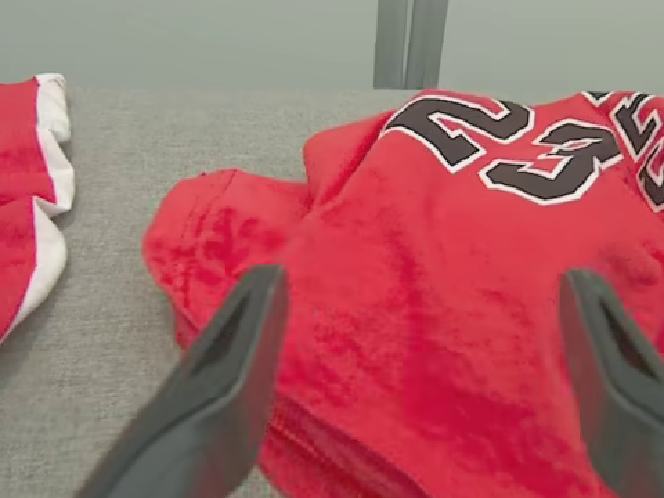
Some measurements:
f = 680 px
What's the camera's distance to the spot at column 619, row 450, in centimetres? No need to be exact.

Around 8 cm.

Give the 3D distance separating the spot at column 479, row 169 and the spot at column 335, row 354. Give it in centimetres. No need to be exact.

Around 10 cm.

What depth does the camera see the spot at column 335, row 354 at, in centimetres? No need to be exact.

Around 20 cm.

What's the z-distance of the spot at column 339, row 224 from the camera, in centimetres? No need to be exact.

Around 23 cm.

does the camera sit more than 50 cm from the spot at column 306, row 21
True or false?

True.

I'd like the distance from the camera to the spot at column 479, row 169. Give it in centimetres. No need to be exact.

Around 26 cm.

